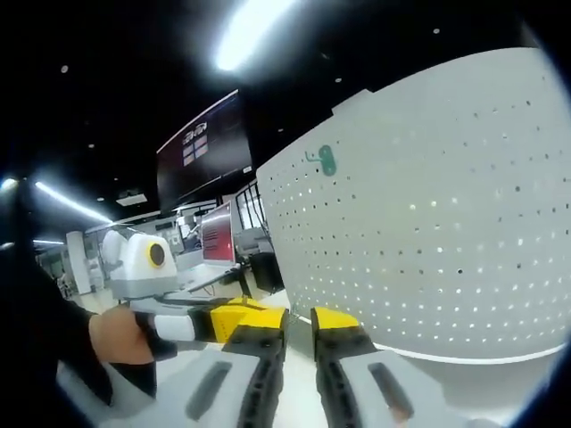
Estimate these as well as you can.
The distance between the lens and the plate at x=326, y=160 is 0.260 m.
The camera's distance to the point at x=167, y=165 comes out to 0.736 m.
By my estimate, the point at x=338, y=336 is 0.076 m from the camera.
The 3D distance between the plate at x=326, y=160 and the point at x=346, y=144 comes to 0.043 m.
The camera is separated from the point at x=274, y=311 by 0.093 m.
